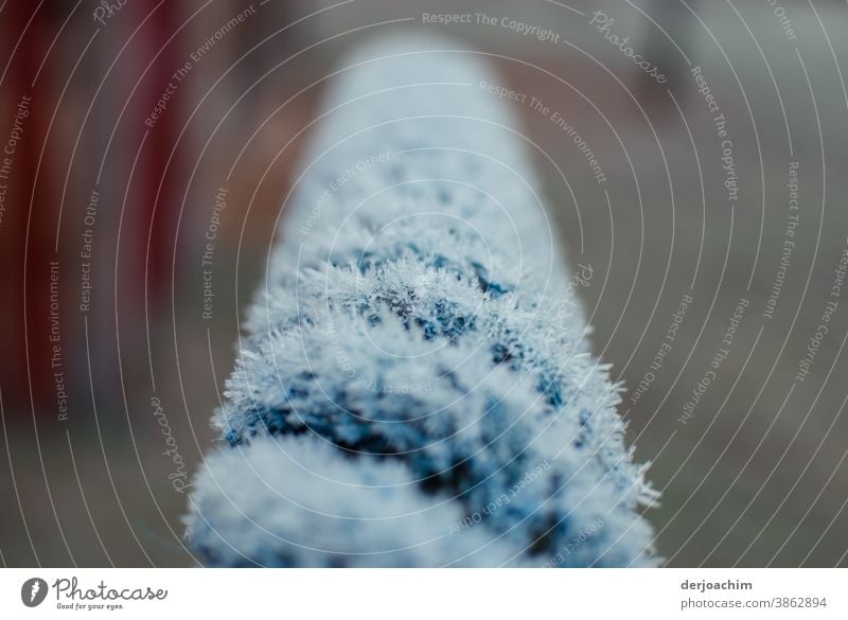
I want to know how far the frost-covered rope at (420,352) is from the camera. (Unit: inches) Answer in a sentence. The z-distance from the camera to the frost-covered rope at (420,352) is 2.6in.
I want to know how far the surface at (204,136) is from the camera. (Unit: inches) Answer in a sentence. The z-distance from the camera to the surface at (204,136) is 2.6in.
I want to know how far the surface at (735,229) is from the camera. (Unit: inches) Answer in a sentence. The z-distance from the camera to the surface at (735,229) is 2.6in.
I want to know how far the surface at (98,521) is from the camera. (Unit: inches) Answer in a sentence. The z-distance from the camera to the surface at (98,521) is 2.6in.
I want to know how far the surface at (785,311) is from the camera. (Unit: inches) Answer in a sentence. The z-distance from the camera to the surface at (785,311) is 2.7in.
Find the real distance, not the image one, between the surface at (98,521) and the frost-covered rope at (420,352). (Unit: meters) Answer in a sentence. The segment joining the surface at (98,521) and the frost-covered rope at (420,352) has a length of 0.021m.
